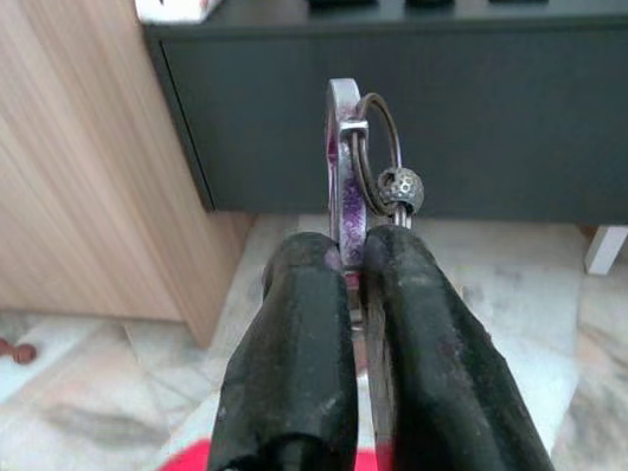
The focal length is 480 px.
What's the length of the vector from the small bead at (401, 189) to the spot at pixel (405, 247)?
(A) 0.6 in (B) 0.1 in (C) 1.3 in (D) 0.3 in
Answer: C
From the camera's point of view, which is nearer: the spot at pixel (448, 305) or the small bead at (401, 189)?
(A) the small bead at (401, 189) (B) the spot at pixel (448, 305)
Answer: B
Could you work out the distance between the spot at pixel (484, 1) and the spot at pixel (108, 64)?
(A) 18.8 in (B) 37.1 in
Answer: A
